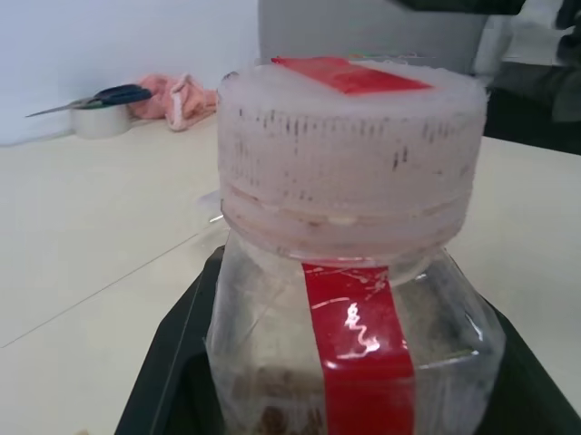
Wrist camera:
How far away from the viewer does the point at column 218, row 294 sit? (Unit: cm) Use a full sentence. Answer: Relative to the camera, the point at column 218, row 294 sits at a depth of 7 centimetres.
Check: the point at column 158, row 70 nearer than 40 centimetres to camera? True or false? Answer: False
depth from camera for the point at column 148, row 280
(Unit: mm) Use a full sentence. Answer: The point at column 148, row 280 has a depth from the camera of 280 millimetres.
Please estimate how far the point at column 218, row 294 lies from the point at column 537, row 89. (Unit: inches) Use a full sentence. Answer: A string stretched from the point at column 218, row 294 to the point at column 537, row 89 would measure 39 inches.
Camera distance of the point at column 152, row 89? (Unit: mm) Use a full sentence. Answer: Seen from the camera, the point at column 152, row 89 lies at a depth of 620 millimetres.
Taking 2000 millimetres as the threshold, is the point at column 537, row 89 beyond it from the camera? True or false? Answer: False
